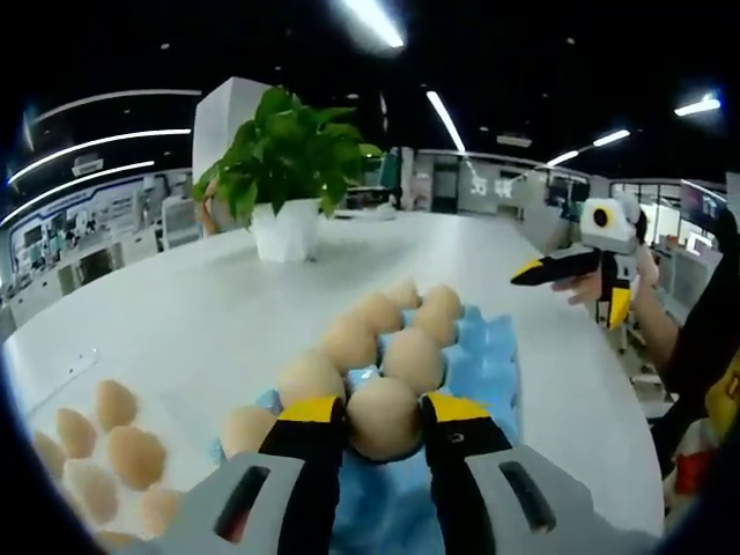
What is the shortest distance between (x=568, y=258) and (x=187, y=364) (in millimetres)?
436

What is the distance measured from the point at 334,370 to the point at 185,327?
24.3 cm

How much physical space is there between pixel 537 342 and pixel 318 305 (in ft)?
0.90

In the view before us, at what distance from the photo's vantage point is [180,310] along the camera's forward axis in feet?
0.92

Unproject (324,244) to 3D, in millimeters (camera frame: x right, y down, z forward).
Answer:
(-143, -100, 639)

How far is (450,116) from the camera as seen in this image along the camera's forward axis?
3.80m

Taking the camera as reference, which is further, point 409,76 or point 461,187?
point 461,187

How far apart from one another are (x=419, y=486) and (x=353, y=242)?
62.7 cm

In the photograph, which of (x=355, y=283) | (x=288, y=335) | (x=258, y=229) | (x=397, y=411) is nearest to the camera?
(x=397, y=411)

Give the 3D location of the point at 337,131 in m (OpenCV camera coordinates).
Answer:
(-0.078, -0.287, 0.400)

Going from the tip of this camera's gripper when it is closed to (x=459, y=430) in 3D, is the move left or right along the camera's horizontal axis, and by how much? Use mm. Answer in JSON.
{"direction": "right", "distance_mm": 32}

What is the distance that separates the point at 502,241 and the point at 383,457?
0.83 meters

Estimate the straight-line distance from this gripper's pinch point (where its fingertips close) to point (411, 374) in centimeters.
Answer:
2.6

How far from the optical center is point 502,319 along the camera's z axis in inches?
9.03

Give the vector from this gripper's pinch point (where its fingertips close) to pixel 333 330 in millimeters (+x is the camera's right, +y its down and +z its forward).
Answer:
(-28, -17, 43)

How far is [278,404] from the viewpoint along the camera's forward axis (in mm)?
123

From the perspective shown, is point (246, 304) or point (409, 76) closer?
point (246, 304)

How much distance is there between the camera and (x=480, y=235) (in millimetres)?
848

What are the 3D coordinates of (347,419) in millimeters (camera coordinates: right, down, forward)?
(-15, 68, 108)

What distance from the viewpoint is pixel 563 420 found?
0.423ft

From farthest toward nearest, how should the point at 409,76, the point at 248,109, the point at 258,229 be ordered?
the point at 409,76, the point at 248,109, the point at 258,229

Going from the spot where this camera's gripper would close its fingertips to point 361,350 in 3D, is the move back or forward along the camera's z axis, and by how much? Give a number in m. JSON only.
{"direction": "forward", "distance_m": 0.036}

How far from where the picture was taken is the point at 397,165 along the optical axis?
1534mm

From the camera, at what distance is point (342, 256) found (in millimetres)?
539

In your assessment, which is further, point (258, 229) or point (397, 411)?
point (258, 229)

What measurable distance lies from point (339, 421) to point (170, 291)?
0.44 m

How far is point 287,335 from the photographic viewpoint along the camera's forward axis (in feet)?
0.81
